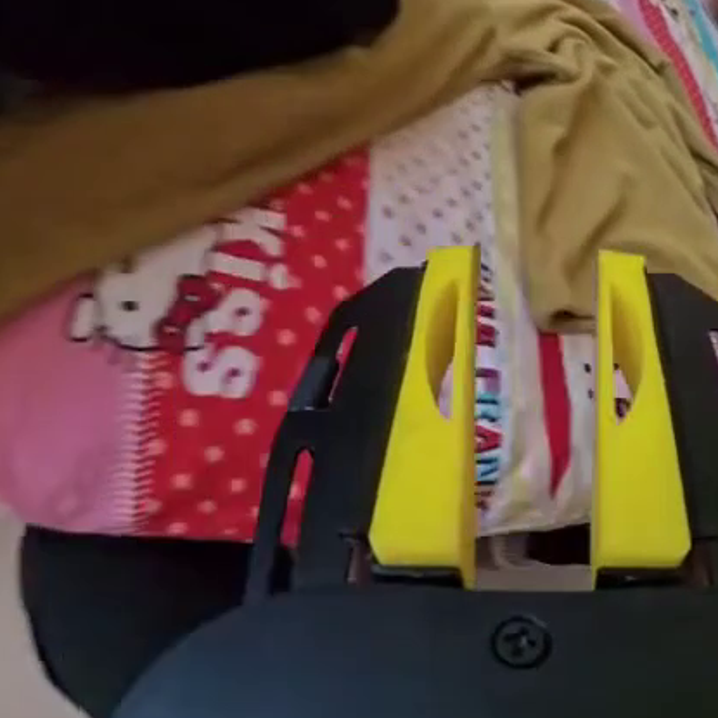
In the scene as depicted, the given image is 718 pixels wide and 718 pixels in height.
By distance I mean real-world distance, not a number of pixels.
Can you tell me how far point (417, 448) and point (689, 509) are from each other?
44 mm

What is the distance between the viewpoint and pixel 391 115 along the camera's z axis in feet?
0.932

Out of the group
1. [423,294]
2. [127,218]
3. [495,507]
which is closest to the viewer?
[423,294]

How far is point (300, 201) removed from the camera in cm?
25.6

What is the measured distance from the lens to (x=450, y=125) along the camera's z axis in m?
0.321

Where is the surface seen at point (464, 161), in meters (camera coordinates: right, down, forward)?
(0.069, -0.137, 0.317)

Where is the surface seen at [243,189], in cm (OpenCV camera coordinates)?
(-6.1, -8.0, 23.8)

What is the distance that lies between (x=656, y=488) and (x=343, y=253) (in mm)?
214

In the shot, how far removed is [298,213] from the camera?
254 mm

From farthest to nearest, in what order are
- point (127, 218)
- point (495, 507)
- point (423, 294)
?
point (495, 507) → point (127, 218) → point (423, 294)

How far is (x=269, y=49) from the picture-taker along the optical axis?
213 millimetres

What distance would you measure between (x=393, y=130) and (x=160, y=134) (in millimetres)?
152

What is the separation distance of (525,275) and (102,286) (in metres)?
0.249

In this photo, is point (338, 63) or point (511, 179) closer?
point (338, 63)

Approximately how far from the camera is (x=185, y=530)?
9.03 inches

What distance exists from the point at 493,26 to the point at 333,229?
242 mm

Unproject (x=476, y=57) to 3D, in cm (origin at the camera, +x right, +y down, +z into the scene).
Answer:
(7.8, -23.2, 32.4)

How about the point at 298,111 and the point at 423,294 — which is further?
the point at 298,111

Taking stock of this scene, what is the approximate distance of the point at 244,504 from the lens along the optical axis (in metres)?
0.232

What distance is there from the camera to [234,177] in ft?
0.771

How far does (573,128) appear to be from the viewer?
0.340m

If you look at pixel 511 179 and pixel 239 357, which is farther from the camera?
pixel 511 179

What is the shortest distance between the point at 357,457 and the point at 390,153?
0.252 m
